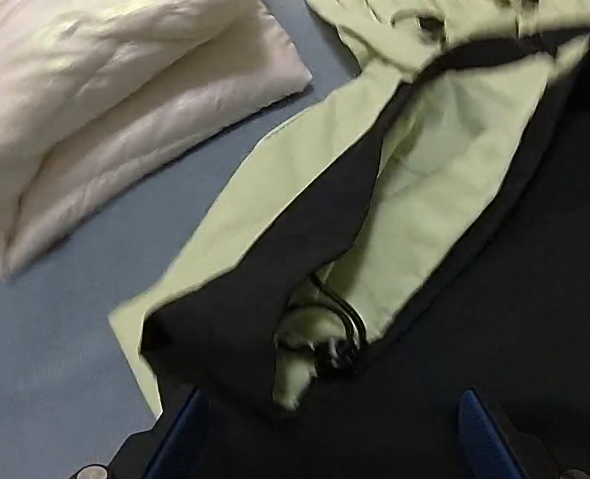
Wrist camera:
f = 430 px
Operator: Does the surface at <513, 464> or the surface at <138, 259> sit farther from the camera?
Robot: surface at <138, 259>
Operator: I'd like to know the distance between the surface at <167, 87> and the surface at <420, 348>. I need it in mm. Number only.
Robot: 227
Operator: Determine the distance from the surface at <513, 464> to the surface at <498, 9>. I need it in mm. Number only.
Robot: 362
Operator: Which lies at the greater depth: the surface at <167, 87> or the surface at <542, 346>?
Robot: surface at <167, 87>
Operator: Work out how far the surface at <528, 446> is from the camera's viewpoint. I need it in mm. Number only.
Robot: 76
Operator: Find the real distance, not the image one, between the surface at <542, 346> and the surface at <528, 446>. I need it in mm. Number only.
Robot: 76
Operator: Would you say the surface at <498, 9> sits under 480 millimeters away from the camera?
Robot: yes
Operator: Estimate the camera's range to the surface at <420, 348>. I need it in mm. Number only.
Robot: 156
